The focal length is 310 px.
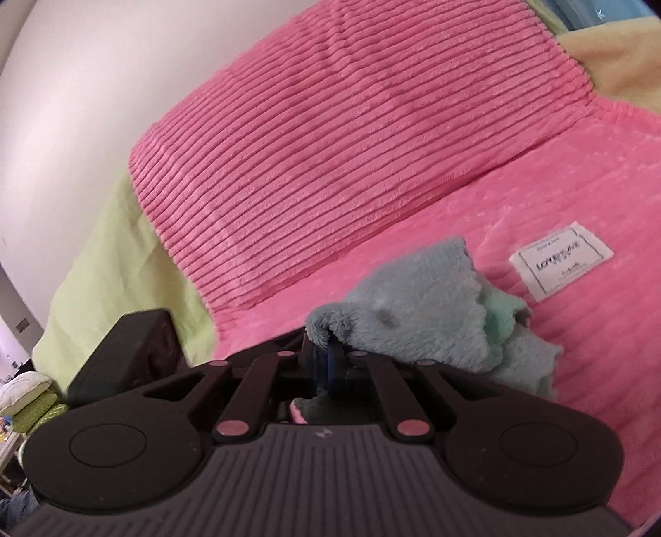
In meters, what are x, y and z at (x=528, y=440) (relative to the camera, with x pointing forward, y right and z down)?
(0.045, 0.037, 0.031)

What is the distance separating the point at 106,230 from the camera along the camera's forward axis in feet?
1.69

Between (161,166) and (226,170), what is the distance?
13.5 centimetres

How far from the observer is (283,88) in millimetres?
410

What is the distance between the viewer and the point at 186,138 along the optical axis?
1.451 ft

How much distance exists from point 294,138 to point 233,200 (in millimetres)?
132

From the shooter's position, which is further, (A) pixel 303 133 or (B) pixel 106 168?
(B) pixel 106 168

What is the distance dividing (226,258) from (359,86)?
33.2 cm

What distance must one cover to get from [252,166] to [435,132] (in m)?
0.27

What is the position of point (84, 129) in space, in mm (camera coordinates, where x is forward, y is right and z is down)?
(520, -611, -367)

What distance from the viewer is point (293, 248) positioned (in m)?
0.45

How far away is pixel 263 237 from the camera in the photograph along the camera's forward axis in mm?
456

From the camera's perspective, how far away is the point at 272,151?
42.8 centimetres

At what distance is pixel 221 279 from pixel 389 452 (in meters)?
0.48

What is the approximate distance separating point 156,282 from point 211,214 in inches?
7.58

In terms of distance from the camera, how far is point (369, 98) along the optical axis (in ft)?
1.29

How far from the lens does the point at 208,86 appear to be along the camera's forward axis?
0.43 m

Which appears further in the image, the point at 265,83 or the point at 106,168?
the point at 106,168

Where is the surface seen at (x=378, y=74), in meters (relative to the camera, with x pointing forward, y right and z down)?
(0.382, 0.065, -0.296)

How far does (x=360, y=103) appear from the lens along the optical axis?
39.5 cm
